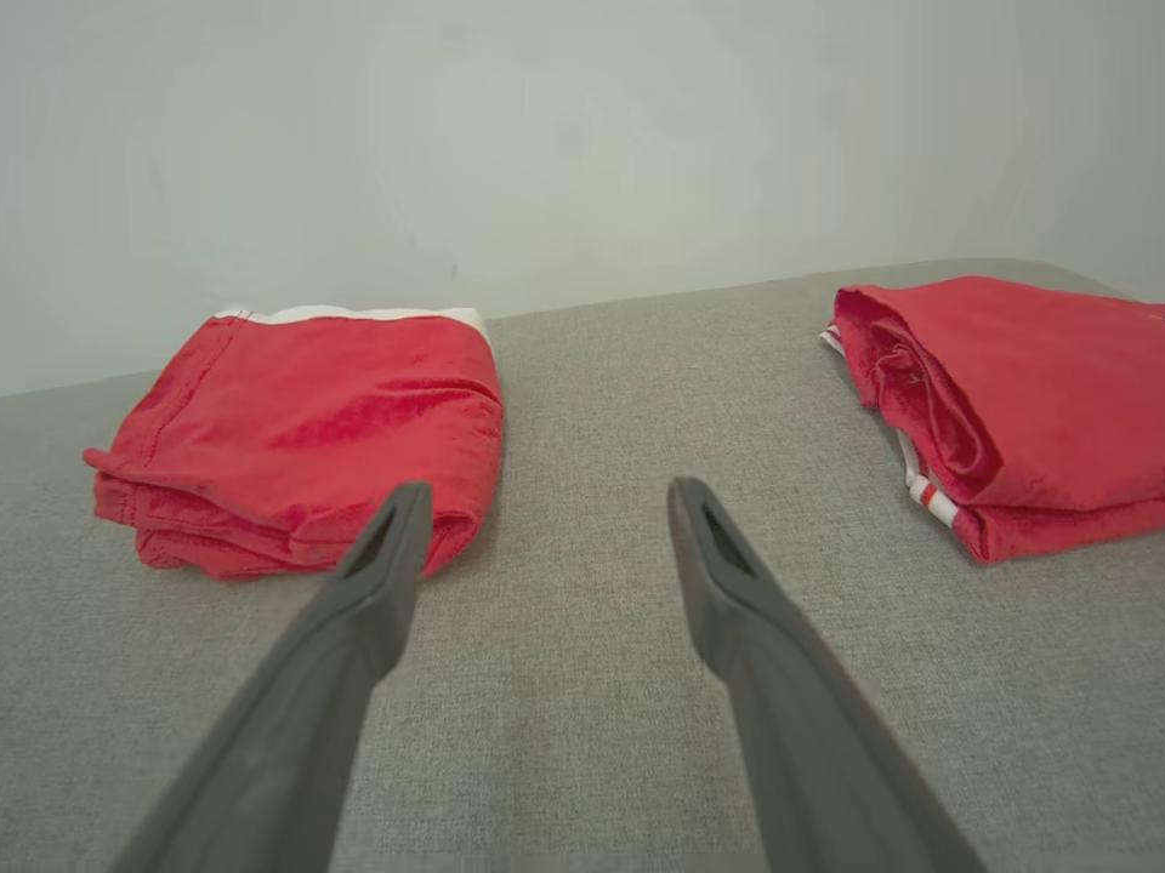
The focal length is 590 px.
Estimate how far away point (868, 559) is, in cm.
20.9
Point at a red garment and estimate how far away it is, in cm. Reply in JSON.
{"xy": [318, 404], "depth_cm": 26.4}
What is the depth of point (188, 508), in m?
0.22
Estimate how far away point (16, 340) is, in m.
0.66
